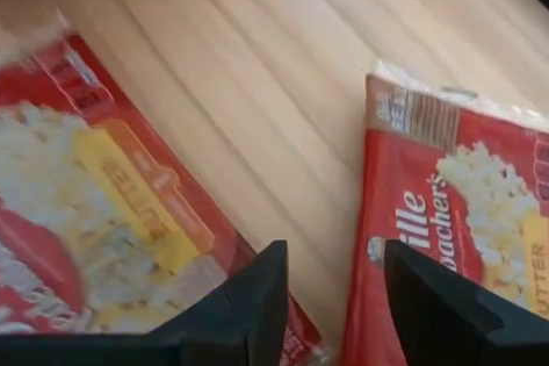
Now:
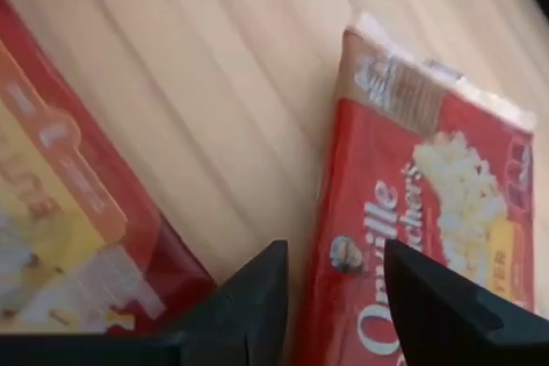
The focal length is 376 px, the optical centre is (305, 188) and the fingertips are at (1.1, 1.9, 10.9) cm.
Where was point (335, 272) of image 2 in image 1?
[374, 267]
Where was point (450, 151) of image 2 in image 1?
[473, 160]
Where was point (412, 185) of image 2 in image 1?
[438, 192]
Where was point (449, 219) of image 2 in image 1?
[478, 218]
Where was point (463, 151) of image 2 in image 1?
[486, 159]
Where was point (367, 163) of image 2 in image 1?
[394, 177]
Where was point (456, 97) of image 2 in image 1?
[473, 113]
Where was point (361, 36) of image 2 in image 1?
[379, 78]
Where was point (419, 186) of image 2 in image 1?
[445, 192]
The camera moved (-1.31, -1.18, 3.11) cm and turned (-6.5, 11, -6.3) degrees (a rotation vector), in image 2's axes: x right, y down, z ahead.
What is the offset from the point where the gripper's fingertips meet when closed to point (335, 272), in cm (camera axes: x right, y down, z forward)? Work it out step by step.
Match in image 1: (374, 267)
Lens distortion: small
Without the rotation = (374, 267) rotated by (6.5, -11, 6.3) degrees = (294, 225)
Disparity in y = 225 - 272 = -47 px
Pixels from centre = 225 - 188 = 37 px
Depth = (focal length · move down - pixels from centre · move ahead) / disparity = (376 · (-1.18) - 37 · 3.11) / (-47) = (-443.68 - 115.07) / (-47) = -558.75 / (-47) = 11.9 cm
Right of the camera = (x - centre x) · depth / focal length = (335 - 305) · 11.9 / 376 = 0.9 cm
Down from the camera = (y - centre y) · depth / focal length = (272 - 188) · 11.9 / 376 = 2.7 cm
Offset = (right, down, depth) - fingertips = (0.9, 2.7, 11.9) - (1.1, 1.9, 10.9) = (-0.2, 0.8, 1.0) cm
If I closed now, would that point be between the fingertips? maybe
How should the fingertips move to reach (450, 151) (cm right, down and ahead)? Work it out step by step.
Match in image 1: (473, 160)
Lens distortion: small
Without the rotation = (473, 160) rotated by (6.5, -11, 6.3) degrees = (398, 134)
Disparity in x = 398 - 450 = -52 px
Pixels from centre = 398 - 305 = 93 px
Depth = (focal length · move right - pixels from centre · move ahead) / disparity = (376 · (-1.31) - 93 · 3.11) / (-52) = (-492.56 - 289.23) / (-52) = -781.79 / (-52) = 15.0 cm
Right of the camera = (x - centre x) · depth / focal length = (450 - 305) · 15.0 / 376 = 5.8 cm
Down from the camera = (y - centre y) · depth / focal length = (151 - 188) · 15.0 / 376 = -1.5 cm
Offset = (right, down, depth) - fingertips = (5.8, -1.5, 15.0) - (1.1, 1.9, 10.9) = (4.7, -3.4, 4.1) cm
If I closed now, would that point be between the fingertips? no
